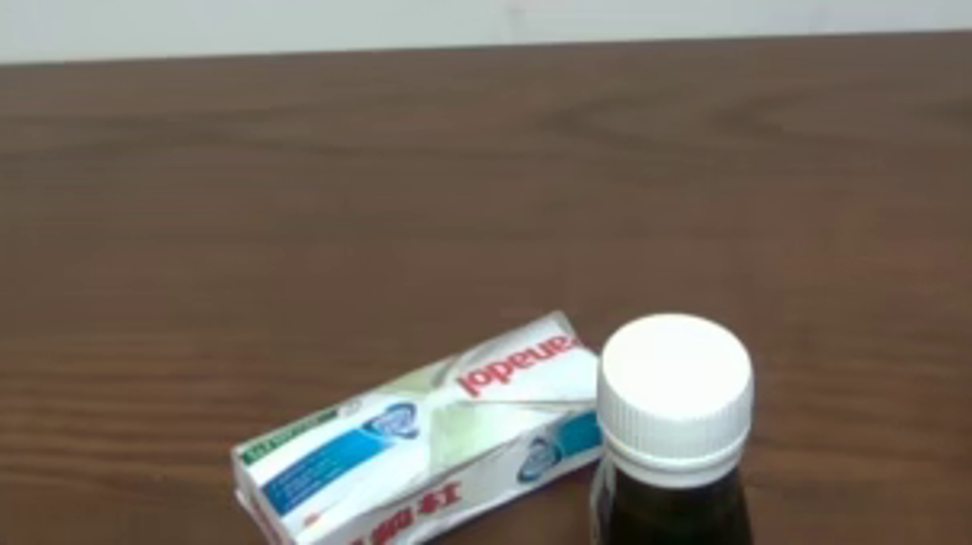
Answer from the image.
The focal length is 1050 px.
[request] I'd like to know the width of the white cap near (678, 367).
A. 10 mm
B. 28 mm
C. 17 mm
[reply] B. 28 mm
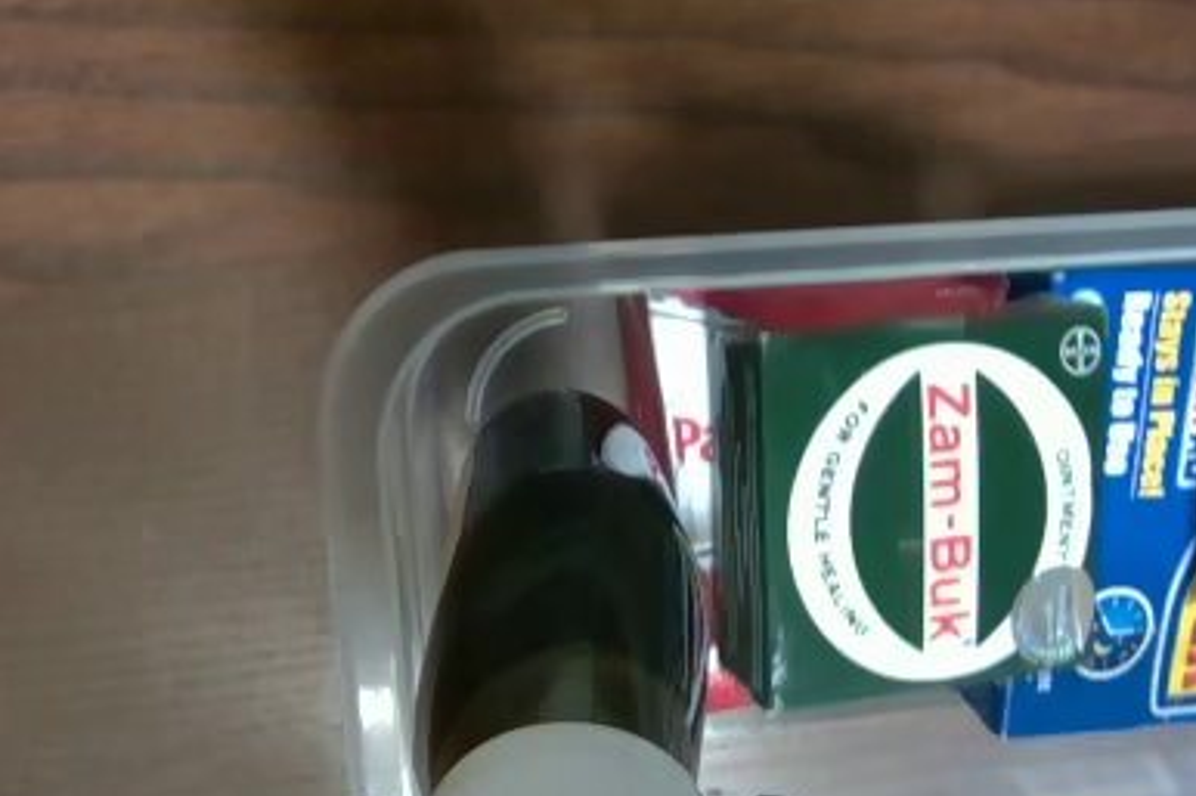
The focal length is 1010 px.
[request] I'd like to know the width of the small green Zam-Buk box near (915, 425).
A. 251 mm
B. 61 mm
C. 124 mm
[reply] B. 61 mm
